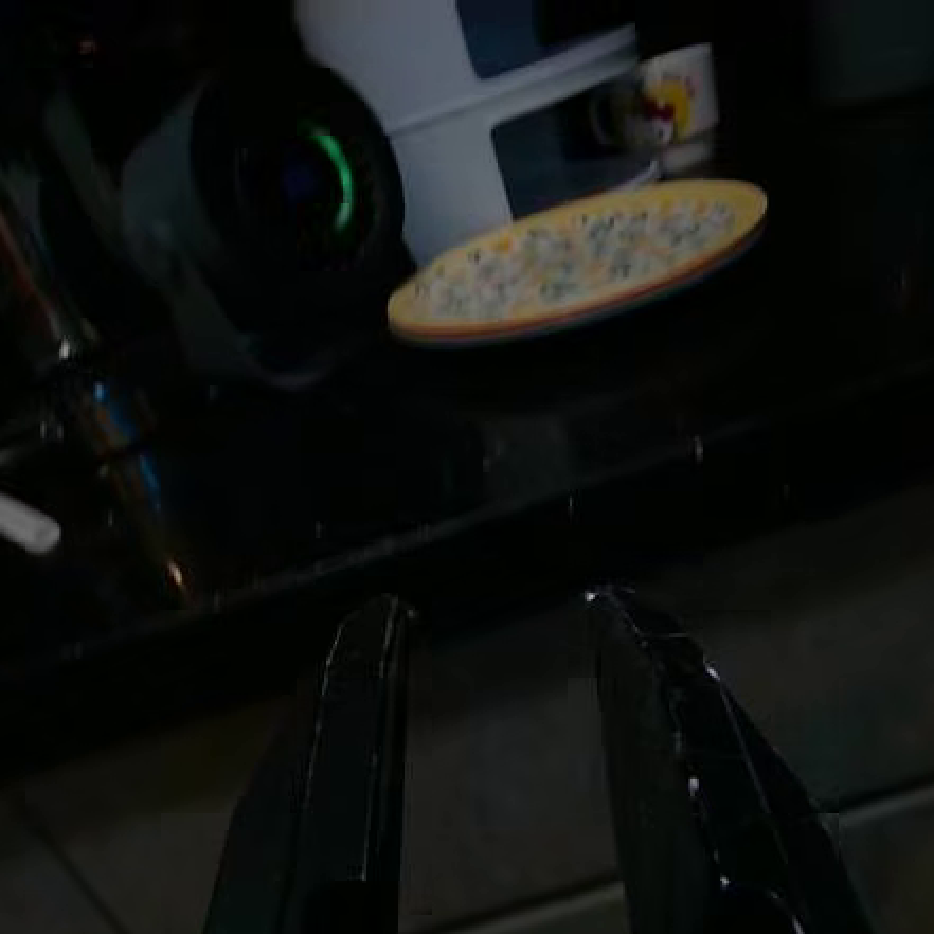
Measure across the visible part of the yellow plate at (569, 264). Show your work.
True span ≈ 21.1 cm
Endpoints: (390, 325), (766, 199)
Span in pixels = √((766 - 390)² + (325 - 199)²) = 397 px
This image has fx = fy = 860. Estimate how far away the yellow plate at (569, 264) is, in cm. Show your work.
Depth = focal length · true span / span in pixels = 860 · 21.1 / 397 = 45.7 cm
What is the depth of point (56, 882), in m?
0.386
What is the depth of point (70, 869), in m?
0.384
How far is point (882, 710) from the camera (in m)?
0.406
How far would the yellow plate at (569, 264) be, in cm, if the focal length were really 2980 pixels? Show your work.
Depth = focal length · true span / span in pixels = 2980 · 21.1 / 397 = 158.4 cm
